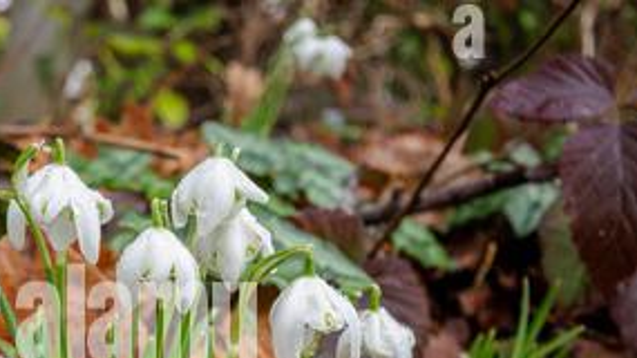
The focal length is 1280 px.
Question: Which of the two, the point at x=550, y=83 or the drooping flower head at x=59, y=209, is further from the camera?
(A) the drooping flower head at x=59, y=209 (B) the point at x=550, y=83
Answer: (B)

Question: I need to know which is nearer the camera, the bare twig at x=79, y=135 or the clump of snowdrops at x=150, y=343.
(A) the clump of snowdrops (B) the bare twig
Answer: (A)

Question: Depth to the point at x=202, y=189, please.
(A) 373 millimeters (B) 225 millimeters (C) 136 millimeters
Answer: (A)

